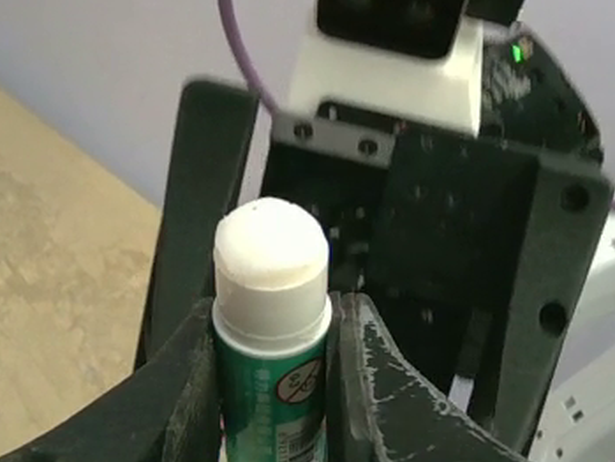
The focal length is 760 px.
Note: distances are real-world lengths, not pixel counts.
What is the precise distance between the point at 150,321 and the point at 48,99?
64.0 cm

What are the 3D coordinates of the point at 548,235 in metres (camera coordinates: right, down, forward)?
(0.065, 0.001, 0.203)

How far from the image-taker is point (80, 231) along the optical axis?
666 millimetres

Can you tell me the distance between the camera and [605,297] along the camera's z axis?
37.7 centimetres

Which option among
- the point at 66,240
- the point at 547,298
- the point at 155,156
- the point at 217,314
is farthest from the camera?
the point at 155,156

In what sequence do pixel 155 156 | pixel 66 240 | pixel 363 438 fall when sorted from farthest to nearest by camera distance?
pixel 155 156, pixel 66 240, pixel 363 438

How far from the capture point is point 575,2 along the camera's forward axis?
67.0 centimetres

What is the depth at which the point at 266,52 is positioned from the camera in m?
0.728

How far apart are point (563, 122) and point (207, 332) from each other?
0.657ft

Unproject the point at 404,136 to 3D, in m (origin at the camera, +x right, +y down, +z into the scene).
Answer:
(0.028, -0.027, 0.216)

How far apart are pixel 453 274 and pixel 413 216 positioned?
0.070 ft

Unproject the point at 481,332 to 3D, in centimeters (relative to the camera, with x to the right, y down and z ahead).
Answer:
(5.3, 3.0, 22.9)

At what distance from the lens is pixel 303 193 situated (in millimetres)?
234

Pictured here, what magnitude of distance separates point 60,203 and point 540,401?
22.01 inches

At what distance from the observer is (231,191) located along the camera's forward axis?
207 mm

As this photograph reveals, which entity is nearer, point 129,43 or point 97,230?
point 97,230

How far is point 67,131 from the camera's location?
0.790 m

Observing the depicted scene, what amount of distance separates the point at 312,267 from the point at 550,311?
111 mm

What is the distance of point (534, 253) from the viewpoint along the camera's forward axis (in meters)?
0.203

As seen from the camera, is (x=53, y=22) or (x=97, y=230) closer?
(x=97, y=230)

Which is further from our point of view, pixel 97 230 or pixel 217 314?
pixel 97 230

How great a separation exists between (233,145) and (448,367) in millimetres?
97

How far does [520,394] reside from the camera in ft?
0.633
